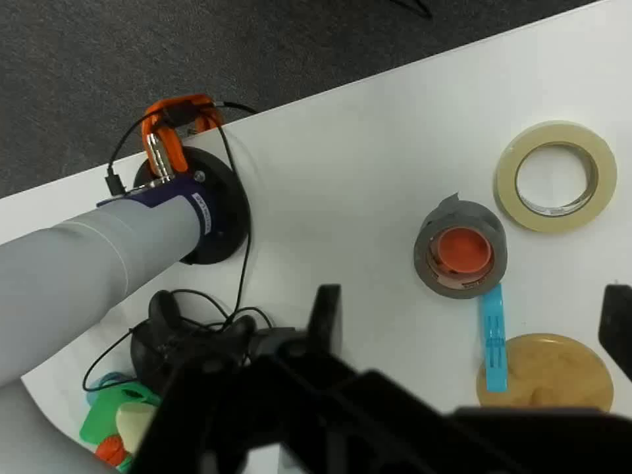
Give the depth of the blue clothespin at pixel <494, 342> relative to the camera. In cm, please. 56 cm or so.
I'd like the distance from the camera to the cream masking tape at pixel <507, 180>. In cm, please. Somewhere near 53 cm.
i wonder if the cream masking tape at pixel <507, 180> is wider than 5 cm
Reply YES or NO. YES
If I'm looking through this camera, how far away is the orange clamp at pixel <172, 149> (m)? Approximately 0.59 m.
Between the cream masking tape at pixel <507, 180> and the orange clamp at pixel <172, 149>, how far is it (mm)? They're about 401 mm apart.
